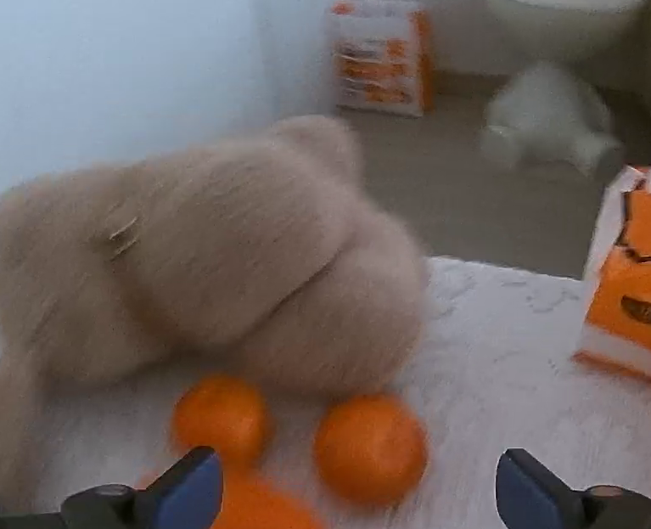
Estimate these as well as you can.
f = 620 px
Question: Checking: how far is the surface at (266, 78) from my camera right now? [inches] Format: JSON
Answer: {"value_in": 46.8}

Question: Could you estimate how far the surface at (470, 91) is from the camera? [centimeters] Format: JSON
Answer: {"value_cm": 154.7}

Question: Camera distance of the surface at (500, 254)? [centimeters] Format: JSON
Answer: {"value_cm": 114.2}

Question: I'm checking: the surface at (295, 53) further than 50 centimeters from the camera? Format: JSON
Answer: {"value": true}

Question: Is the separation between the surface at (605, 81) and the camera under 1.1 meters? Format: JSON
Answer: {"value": false}

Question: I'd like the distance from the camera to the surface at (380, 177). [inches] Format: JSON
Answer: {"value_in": 53.5}

